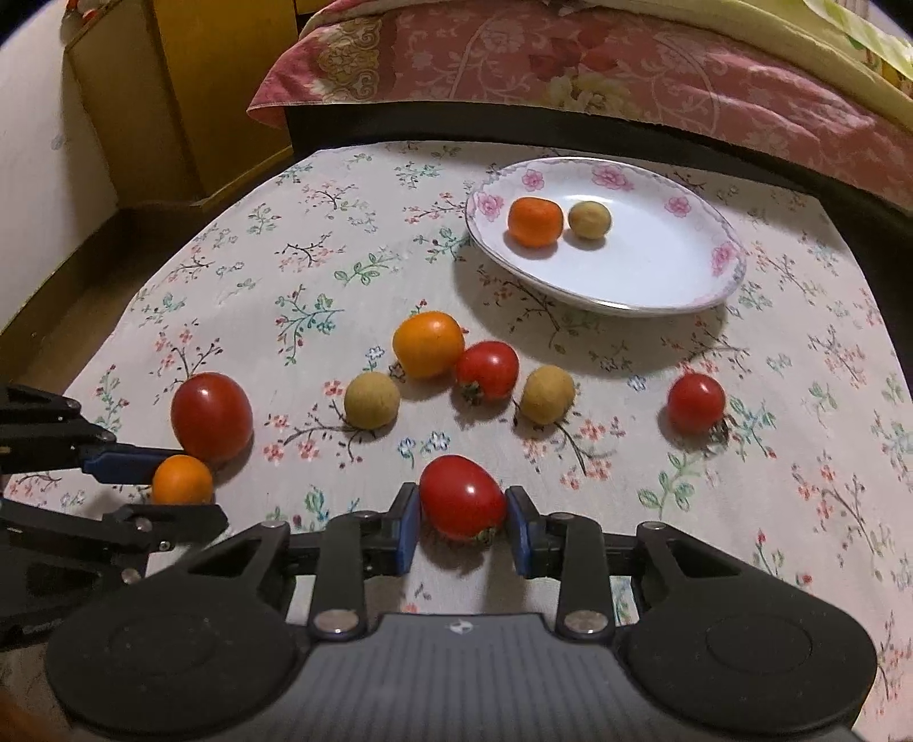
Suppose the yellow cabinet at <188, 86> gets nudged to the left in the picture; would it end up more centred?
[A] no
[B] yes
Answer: A
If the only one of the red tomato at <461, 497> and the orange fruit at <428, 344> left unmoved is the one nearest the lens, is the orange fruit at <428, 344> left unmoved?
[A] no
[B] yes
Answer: A
